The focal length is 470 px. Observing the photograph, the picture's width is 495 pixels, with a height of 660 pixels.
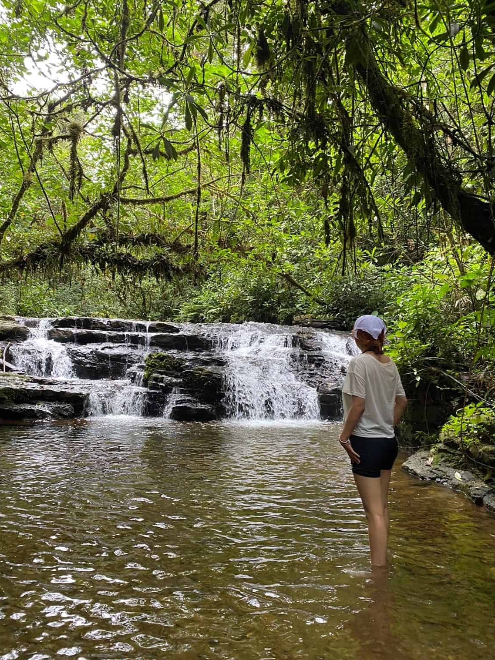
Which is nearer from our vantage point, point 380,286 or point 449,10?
point 449,10

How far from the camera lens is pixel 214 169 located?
8450mm

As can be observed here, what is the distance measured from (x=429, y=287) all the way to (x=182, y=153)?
4.58 m

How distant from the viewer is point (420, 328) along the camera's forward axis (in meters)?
7.84

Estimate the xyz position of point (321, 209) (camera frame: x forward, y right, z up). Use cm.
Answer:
(934, 147, 237)

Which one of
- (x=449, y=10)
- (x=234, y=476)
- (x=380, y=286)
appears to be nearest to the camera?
(x=449, y=10)

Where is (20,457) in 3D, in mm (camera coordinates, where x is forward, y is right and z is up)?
(7204, -3456, -1951)

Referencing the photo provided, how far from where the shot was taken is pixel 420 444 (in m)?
8.69

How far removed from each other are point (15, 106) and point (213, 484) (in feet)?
17.8

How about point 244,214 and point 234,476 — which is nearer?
point 234,476

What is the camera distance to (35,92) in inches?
319

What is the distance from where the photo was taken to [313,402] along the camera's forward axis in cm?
1320

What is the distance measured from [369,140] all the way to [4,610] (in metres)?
5.67

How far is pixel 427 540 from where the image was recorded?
163 inches

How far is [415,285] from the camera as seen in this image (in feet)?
25.8

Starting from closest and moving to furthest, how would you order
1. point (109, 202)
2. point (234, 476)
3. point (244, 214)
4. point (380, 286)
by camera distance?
point (234, 476)
point (109, 202)
point (244, 214)
point (380, 286)

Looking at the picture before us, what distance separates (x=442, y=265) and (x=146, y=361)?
9164 mm

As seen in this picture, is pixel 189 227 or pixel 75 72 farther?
pixel 189 227

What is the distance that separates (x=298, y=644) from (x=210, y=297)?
21824 mm

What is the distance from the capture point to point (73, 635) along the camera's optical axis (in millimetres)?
2611

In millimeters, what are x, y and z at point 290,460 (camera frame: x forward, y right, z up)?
(7498, 686, -2071)

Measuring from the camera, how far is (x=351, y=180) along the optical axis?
390cm

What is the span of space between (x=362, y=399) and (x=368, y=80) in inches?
87.8
